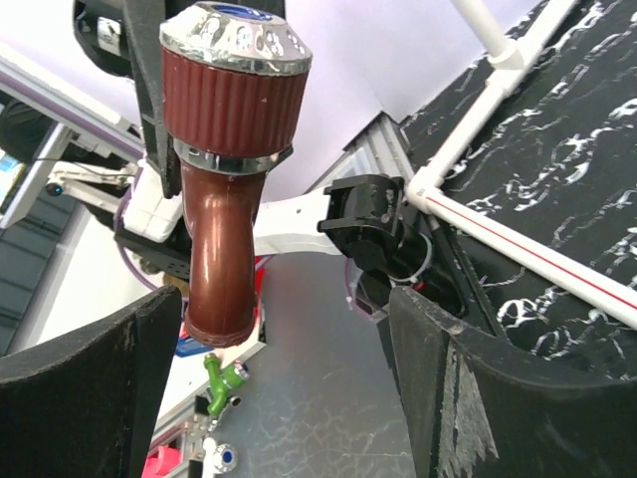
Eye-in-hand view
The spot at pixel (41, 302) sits 2068 mm from the camera.
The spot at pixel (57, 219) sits 2334 mm from the camera.
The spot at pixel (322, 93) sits 704 mm from the camera.
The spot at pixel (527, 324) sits 396 mm from the camera.
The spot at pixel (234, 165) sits 115 mm from the camera.
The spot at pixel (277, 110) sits 108 mm from the camera.
